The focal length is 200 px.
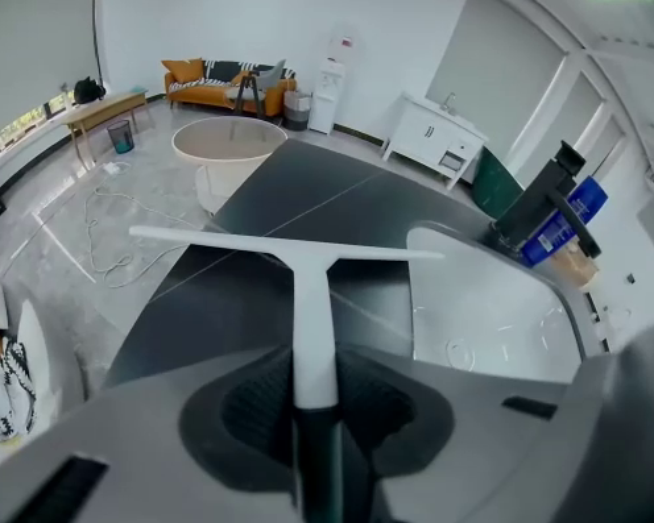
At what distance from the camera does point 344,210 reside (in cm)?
20.5

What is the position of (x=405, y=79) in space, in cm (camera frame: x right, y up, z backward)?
(95.6, 208.0, -172.1)

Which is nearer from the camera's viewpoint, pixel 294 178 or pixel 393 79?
pixel 294 178

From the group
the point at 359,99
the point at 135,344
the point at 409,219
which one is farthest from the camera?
the point at 359,99

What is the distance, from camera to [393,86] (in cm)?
180.8

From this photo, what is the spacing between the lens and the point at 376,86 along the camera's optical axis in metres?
1.846

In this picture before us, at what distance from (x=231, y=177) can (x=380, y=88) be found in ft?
7.493

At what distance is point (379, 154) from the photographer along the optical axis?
2194 mm

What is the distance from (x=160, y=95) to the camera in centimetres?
193.3

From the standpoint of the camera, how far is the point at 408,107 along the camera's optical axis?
1.645m

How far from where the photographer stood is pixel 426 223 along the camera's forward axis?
23.2 centimetres

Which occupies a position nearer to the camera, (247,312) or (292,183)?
(247,312)

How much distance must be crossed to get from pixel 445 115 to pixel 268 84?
1.753m

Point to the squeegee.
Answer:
(311, 297)

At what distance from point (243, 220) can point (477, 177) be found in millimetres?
2944

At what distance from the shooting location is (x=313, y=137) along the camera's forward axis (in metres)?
2.034

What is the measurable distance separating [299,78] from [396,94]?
1197 millimetres

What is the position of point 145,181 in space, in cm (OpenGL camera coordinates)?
(-128.1, 56.2, -102.1)
